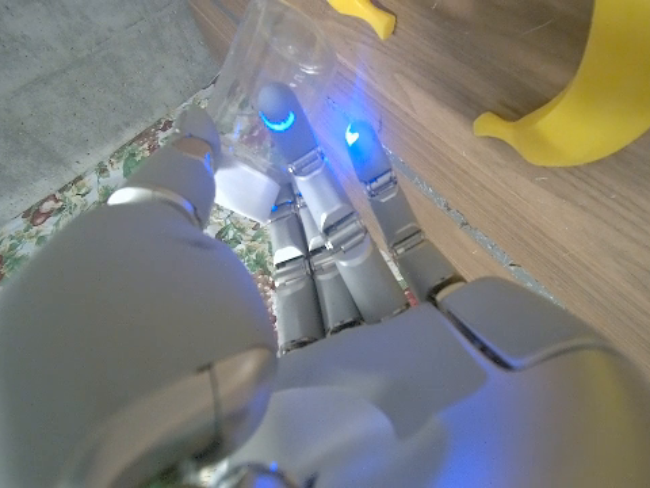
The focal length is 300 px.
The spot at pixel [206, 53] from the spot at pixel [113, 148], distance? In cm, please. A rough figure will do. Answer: 37 cm
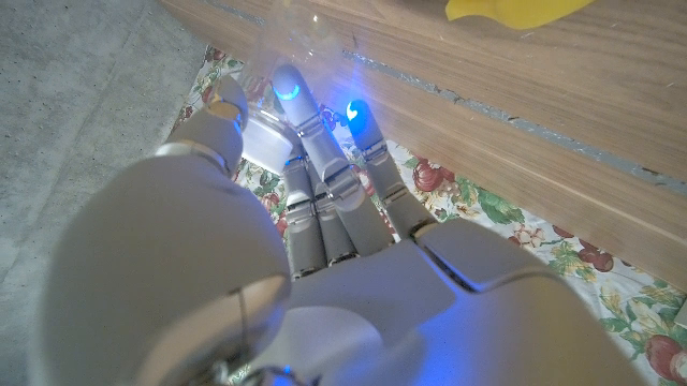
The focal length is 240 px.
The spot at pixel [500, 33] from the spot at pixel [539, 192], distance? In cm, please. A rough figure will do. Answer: 28 cm
